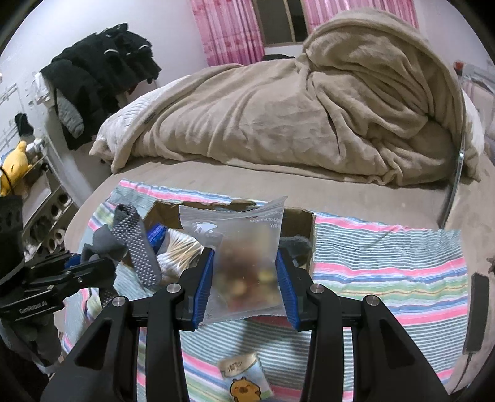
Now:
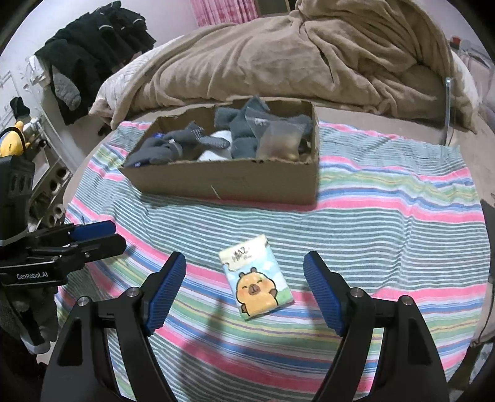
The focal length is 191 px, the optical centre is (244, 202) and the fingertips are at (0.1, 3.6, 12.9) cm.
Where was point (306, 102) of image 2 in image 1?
[307, 215]
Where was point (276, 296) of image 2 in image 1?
[260, 395]
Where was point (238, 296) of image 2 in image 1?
[232, 392]
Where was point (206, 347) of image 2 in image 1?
out of view
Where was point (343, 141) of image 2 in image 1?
[341, 241]
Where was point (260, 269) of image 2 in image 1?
[249, 378]
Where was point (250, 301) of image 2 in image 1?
[240, 396]
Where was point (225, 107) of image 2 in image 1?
[223, 207]
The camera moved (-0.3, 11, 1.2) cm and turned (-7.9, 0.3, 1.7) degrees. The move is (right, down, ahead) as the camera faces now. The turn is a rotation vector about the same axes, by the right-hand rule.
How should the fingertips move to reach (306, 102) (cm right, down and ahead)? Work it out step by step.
Same point in image 1: (307, 215)
Lens distortion: too large to triangulate
Estimated depth ~ 21.3 cm
Right of the camera ~ 7.9 cm
Down from the camera ~ -12.9 cm
From the fingertips = (right, down, depth) - fingertips = (7.9, -12.9, 21.3) - (0.1, 3.6, 12.9) = (7.8, -16.5, 8.4) cm
Would closing now pinch that exact spot? no
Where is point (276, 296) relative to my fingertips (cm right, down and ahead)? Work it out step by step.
Same point in image 1: (260, 395)
Lens distortion: too large to triangulate
Estimated depth ~ 13.7 cm
Right of the camera ~ 2.5 cm
Down from the camera ~ 7.4 cm
From the fingertips = (right, down, depth) - fingertips = (2.5, 7.4, 13.7) - (0.1, 3.6, 12.9) = (2.4, 3.8, 0.8) cm
Would closing now pinch that exact spot? no
